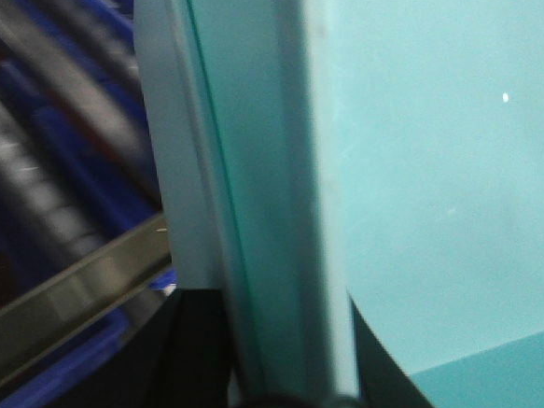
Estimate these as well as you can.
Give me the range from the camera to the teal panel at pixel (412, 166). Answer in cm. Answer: Close to 17.2 centimetres.
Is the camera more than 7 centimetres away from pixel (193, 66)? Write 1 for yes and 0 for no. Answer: 1
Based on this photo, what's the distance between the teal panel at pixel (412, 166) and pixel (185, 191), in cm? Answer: Around 8.9 centimetres.
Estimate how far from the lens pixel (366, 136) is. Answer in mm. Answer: Depth: 162 millimetres.
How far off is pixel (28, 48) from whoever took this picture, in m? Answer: About 0.461 metres from the camera.
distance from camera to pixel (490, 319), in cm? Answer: 22.0 centimetres or so.
